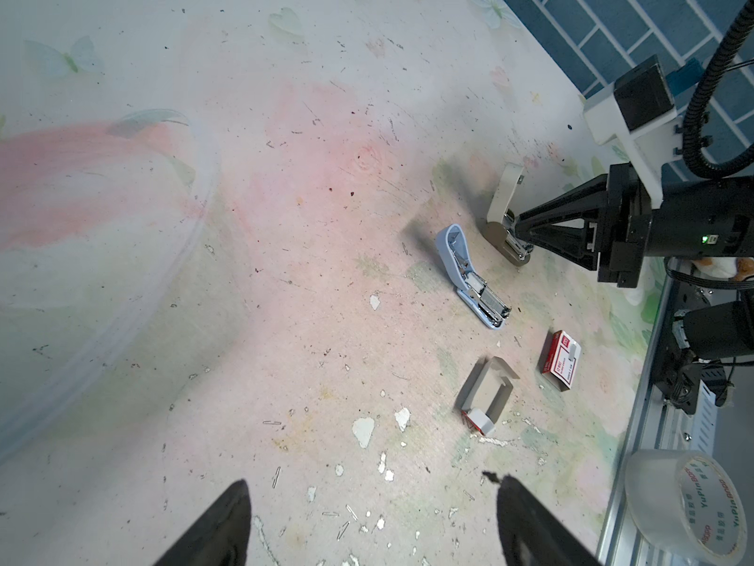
What's the distance to the red-and-white box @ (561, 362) from the camera position? 330 mm
gripper has to go left to reach the red-and-white box? no
